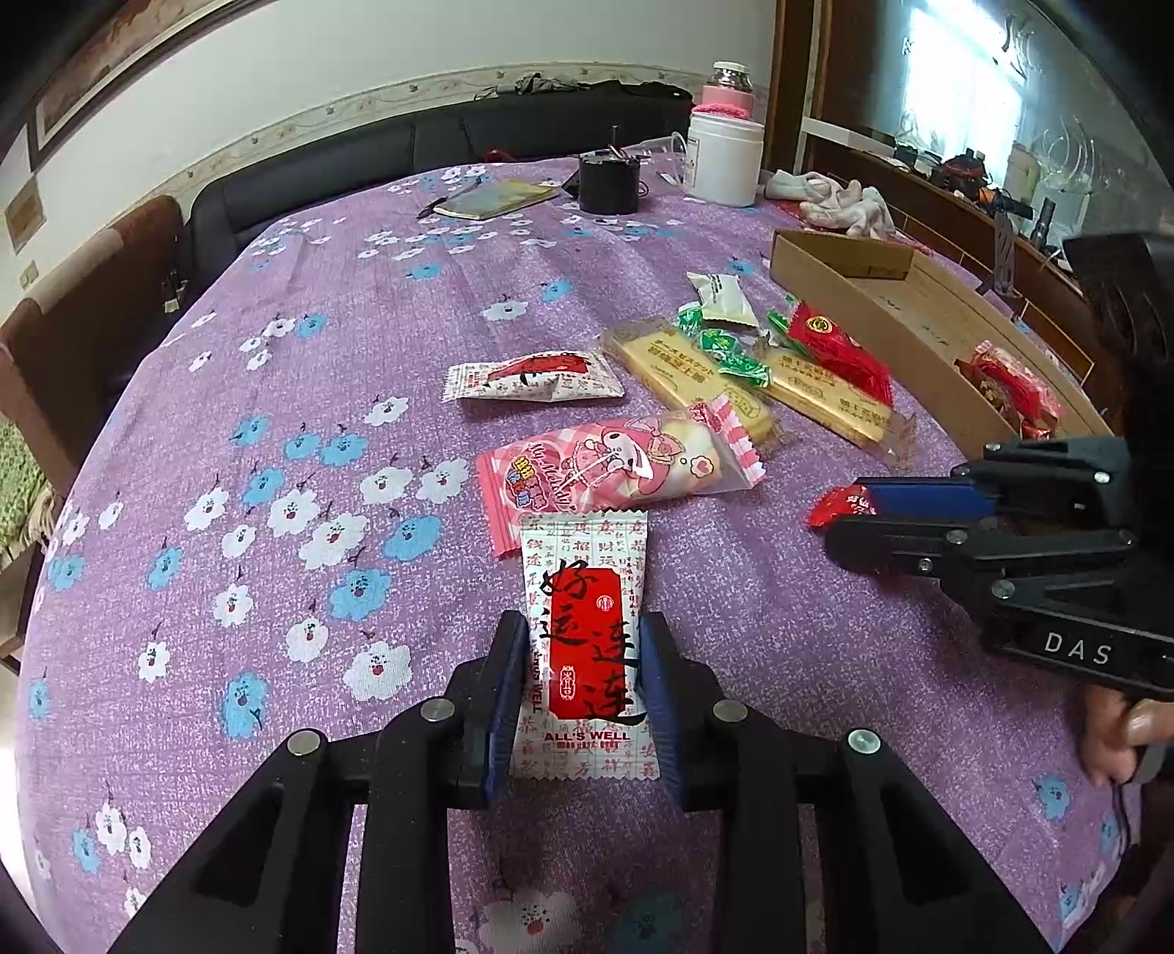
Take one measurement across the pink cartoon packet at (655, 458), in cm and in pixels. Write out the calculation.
Real span: about 9.5 cm
Opposite edges: (486, 503), (747, 434)
Apparent span = sqrt((747 - 486)^2 + (503 - 434)^2) = 270 px
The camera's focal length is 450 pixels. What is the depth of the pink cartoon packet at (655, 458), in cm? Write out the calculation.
Depth = focal length * real span / apparent span = 450 * 9.5 / 270 = 15.8 cm
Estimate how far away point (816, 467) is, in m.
0.17
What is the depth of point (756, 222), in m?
0.35
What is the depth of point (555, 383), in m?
0.18
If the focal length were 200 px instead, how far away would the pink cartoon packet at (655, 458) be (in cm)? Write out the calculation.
Depth = focal length * real span / apparent span = 200 * 9.5 / 270 = 7.0 cm
